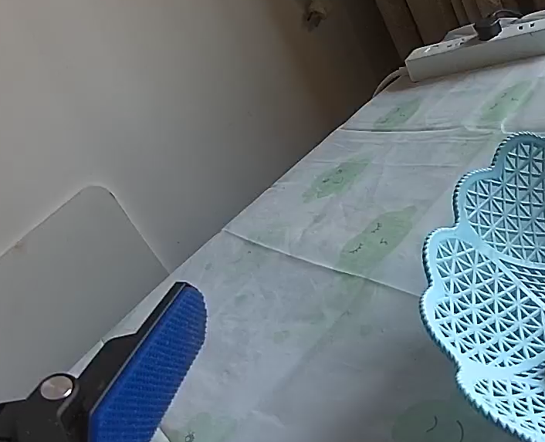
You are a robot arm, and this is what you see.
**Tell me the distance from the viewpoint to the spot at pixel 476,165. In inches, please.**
12.8 in

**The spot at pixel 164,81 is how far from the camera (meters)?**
0.700 m

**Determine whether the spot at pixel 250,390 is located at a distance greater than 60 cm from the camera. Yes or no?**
no

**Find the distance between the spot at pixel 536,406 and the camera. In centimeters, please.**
14.0 cm

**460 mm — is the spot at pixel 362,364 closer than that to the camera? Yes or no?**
yes

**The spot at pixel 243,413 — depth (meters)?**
0.252 m

